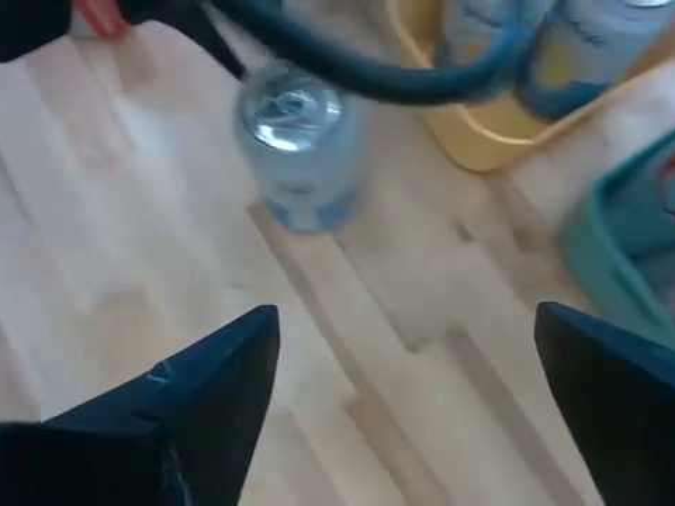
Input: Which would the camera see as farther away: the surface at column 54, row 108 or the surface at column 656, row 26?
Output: The surface at column 54, row 108
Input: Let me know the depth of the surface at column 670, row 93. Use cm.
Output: About 36.4 cm
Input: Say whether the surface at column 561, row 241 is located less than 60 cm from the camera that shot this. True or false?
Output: True
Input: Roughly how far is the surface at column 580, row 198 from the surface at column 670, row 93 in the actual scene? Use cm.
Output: About 13.5 cm
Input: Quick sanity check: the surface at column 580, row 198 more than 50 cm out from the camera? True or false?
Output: False
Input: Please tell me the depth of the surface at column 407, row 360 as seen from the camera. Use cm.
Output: About 31.3 cm
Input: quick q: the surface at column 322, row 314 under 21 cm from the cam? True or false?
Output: False
